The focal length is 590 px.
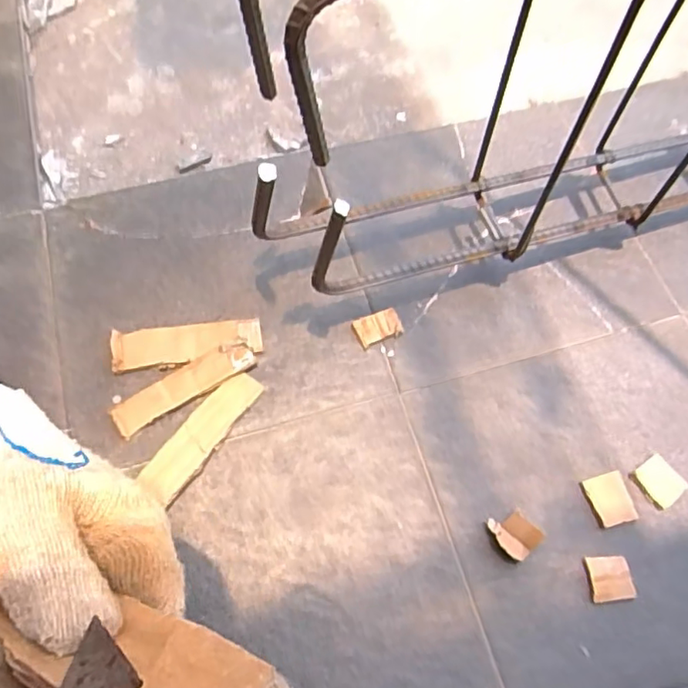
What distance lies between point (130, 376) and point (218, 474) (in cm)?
12.6

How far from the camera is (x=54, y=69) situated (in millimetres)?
725

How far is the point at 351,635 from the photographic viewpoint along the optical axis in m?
0.466

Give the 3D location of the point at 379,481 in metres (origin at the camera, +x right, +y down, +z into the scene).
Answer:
(0.030, 0.119, 0.507)

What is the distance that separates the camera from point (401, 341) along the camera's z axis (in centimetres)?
56.6

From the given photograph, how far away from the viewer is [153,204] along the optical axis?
0.615 meters

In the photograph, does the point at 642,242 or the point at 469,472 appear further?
the point at 642,242

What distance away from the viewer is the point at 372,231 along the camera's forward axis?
60.7cm

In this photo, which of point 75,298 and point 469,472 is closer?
point 469,472

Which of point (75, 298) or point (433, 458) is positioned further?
point (75, 298)

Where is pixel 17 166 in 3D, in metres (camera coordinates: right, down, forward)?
(-0.359, -0.194, 0.644)

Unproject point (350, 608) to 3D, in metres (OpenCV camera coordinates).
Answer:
(0.005, 0.215, 0.475)

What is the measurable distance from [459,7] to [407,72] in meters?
0.100

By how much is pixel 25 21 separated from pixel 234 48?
26.8cm

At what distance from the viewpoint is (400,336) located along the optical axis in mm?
567

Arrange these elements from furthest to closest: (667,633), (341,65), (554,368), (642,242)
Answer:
(341,65) > (642,242) > (554,368) > (667,633)

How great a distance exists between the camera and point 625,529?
0.496m

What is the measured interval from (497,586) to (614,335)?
266 mm

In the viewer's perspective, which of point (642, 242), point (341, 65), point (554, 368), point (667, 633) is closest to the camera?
point (667, 633)

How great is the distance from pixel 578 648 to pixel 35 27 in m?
0.905

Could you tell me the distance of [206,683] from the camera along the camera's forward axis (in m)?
0.170

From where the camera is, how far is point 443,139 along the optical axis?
67.7 cm

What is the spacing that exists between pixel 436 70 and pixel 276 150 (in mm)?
235
